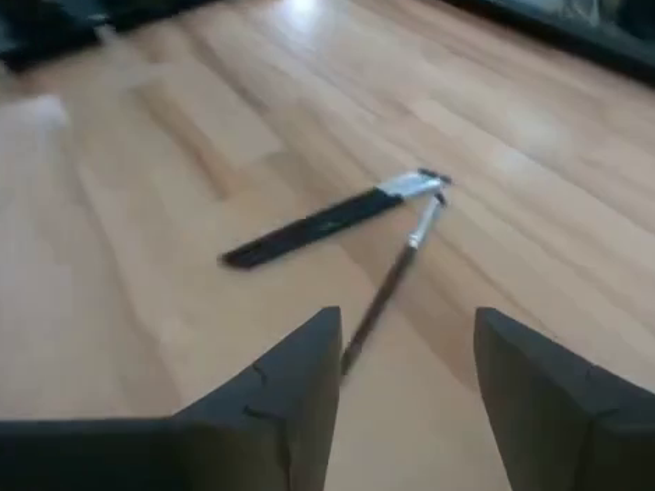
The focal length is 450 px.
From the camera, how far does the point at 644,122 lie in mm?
301

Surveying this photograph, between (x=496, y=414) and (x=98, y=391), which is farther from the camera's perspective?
(x=98, y=391)

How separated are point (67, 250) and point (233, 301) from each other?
123 millimetres

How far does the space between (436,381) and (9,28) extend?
20.86 inches

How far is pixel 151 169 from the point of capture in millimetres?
342

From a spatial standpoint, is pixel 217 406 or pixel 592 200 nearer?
pixel 217 406

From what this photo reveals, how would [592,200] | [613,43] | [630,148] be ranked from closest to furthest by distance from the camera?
[592,200], [630,148], [613,43]

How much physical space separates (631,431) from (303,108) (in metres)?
0.349

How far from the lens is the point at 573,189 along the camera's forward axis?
10.58 inches

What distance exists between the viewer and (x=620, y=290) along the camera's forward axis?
0.219 meters

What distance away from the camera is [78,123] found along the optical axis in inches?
15.68

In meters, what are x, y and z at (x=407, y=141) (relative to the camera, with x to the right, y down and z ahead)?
(0.058, -0.075, 0.323)

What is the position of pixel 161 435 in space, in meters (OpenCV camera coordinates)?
(-0.013, 0.015, 0.036)

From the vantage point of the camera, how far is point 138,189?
0.328m

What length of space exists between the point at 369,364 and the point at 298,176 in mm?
148

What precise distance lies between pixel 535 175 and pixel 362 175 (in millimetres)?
113

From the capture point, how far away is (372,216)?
0.907ft

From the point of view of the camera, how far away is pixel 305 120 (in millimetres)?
357

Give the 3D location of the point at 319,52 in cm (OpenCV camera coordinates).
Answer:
(-0.7, -18.1, 42.7)

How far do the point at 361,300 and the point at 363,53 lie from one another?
10.71 inches

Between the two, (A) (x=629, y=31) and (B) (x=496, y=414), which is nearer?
(B) (x=496, y=414)

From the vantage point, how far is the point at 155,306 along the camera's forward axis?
258 millimetres

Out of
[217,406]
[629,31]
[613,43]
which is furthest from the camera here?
[629,31]
